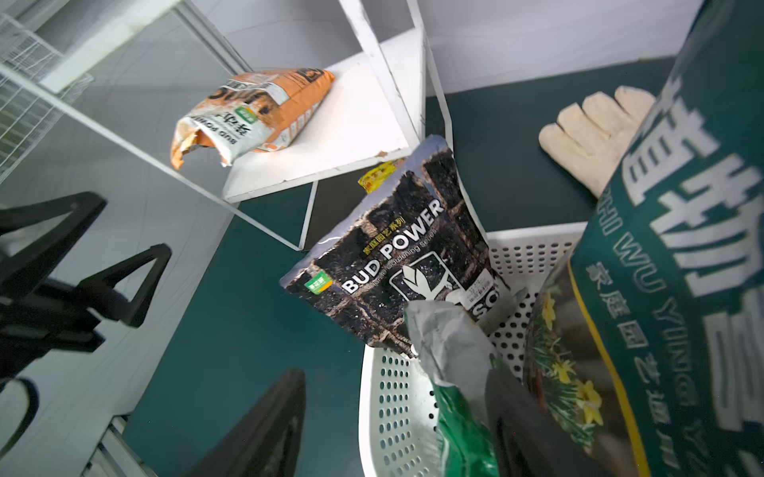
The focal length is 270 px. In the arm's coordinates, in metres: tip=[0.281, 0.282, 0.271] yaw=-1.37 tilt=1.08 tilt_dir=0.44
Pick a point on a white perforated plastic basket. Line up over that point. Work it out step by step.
White perforated plastic basket: pixel (396, 408)
Where the gripper would land: (484, 406)
Gap right in the picture ≈ -0.091 m
Gap up in the picture ≈ -0.003 m
Picture right, in the arm's axes = (cos(yaw), sin(yaw)) = (cos(-1.37), sin(-1.37)) = (0.199, -0.980)
Picture up, in the arm's axes = (-sin(yaw), cos(yaw)) = (0.980, 0.199)
Move = gap right × picture right + gap up × picture up = -0.091 × (0.199, -0.980) + (-0.003) × (0.980, 0.199) = (-0.021, 0.089) m
Goal = tip + move = (0.281, 0.282) + (-0.021, 0.089) = (0.260, 0.371) m
Length of the move = √((-0.021)² + 0.089²) = 0.091 m
Already lined up (within 0.02 m)? 0.091 ≥ 0.02, so no
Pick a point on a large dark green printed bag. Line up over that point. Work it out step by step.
Large dark green printed bag: pixel (646, 370)
Where the gripper would land: (484, 406)
Gap right in the picture ≈ 0.093 m
Gap up in the picture ≈ 0.009 m
Picture right, in the arm's axes = (cos(yaw), sin(yaw)) = (cos(-1.37), sin(-1.37)) = (0.199, -0.980)
Picture up, in the arm's axes = (-sin(yaw), cos(yaw)) = (0.980, 0.199)
Move = gap right × picture right + gap up × picture up = 0.093 × (0.199, -0.980) + 0.009 × (0.980, 0.199) = (0.027, -0.089) m
Goal = tip + move = (0.281, 0.282) + (0.027, -0.089) = (0.308, 0.193) m
Length of the move = √(0.027² + (-0.089)²) = 0.093 m
Already lined up (within 0.02 m)? 0.093 ≥ 0.02, so no
